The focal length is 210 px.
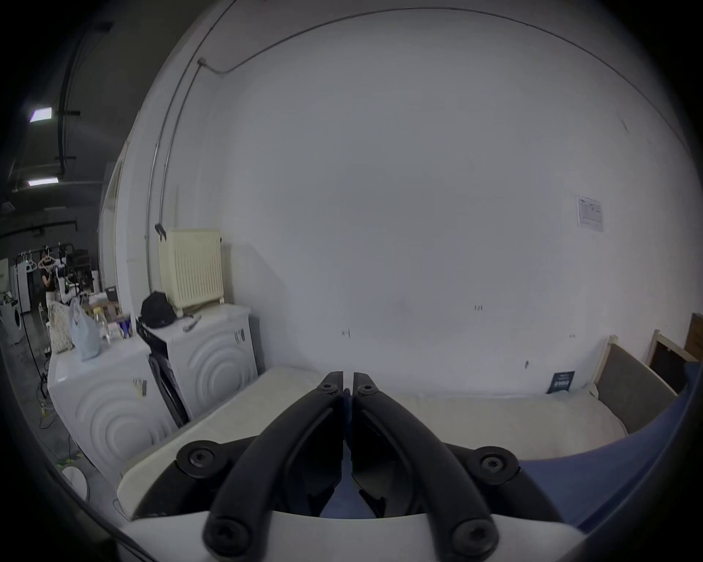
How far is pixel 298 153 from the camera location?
1031mm

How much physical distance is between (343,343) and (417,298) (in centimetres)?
46.7

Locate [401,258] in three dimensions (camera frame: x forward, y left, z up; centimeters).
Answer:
(93.5, -22.9, 10.7)

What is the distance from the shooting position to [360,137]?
35.49 inches

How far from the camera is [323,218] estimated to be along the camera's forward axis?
3.404 feet

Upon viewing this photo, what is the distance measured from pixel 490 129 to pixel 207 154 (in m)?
2.06

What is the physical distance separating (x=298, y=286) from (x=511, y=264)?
1093 mm

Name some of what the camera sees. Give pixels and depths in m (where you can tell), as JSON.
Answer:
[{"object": "shirt", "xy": [593, 467]}, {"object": "white wall", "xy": [417, 191], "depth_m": 0.860}]

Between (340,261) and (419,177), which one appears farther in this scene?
(340,261)

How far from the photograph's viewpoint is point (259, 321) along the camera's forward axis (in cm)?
131.1

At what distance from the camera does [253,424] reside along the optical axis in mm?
664

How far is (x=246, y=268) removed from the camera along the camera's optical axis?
1.28 m

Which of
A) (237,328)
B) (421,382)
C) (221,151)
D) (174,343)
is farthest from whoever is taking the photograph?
(221,151)

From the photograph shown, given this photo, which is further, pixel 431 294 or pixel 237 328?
pixel 237 328

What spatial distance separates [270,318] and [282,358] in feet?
0.91

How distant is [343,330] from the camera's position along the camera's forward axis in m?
1.09

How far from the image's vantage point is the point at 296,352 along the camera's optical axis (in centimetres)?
122.7

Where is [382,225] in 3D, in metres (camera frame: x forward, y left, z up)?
(0.944, -0.140, 0.265)
